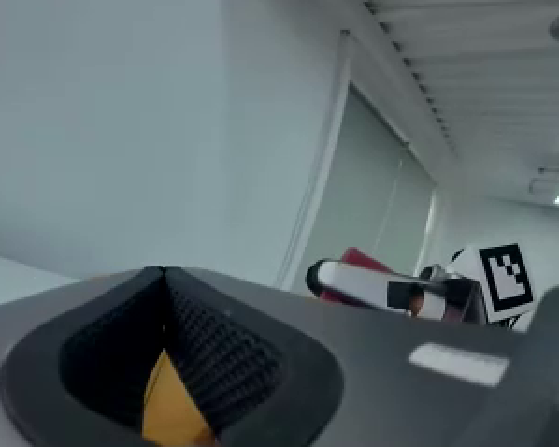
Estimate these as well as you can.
> Estimate depth: the surface at column 294, row 49. (Unit: m) Just the number.
1.41
> What's the distance from my viewpoint to the surface at column 286, row 126? (Unit: m) Just the number.
1.50
> Distance of the surface at column 161, row 201 from the lens? (Unit: m) Just the number.
1.05
> camera to the surface at column 242, row 28 distance pls
(Unit: m) Just the number.
1.11
> The surface at column 2, row 277 closer than 0.2 m to the lens? Answer yes or no.
no
> which one closer to camera, the surface at column 408, row 79 or the surface at column 335, row 64?
surface at column 335, row 64
